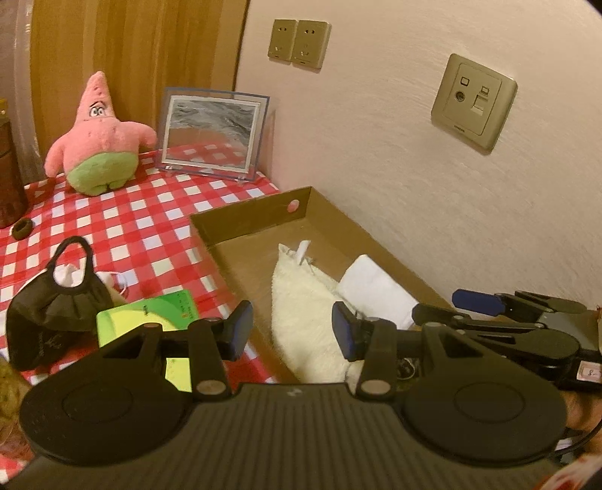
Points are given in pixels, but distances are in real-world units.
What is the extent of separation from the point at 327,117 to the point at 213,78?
34.8 centimetres

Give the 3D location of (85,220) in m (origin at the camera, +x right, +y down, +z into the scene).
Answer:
(-0.356, -0.030, 0.384)

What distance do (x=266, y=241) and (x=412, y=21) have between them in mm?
373

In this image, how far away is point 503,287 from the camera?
24.7 centimetres

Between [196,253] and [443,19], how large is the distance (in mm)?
432

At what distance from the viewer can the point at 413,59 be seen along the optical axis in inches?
10.38

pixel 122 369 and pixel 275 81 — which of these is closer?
pixel 122 369

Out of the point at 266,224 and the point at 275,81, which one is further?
the point at 275,81

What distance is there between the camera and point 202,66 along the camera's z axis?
537 mm

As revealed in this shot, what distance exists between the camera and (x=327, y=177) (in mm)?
448

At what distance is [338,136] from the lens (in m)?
0.406

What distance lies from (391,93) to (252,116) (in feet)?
0.916

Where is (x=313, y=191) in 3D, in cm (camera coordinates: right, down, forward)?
(3.4, -7.6, 45.3)

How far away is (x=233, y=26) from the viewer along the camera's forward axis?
1.663 ft

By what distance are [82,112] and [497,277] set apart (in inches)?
27.99

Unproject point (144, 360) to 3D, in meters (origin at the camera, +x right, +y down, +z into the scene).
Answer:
(-0.042, 0.035, 0.066)

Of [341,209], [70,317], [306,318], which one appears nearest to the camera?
[70,317]

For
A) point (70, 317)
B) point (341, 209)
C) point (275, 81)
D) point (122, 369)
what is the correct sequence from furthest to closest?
point (275, 81), point (341, 209), point (70, 317), point (122, 369)

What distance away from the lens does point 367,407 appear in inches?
2.10

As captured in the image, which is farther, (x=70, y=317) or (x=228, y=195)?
(x=228, y=195)

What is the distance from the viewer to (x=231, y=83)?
2.002 feet

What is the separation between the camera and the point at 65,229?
0.359 meters

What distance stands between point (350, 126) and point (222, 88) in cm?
39.8
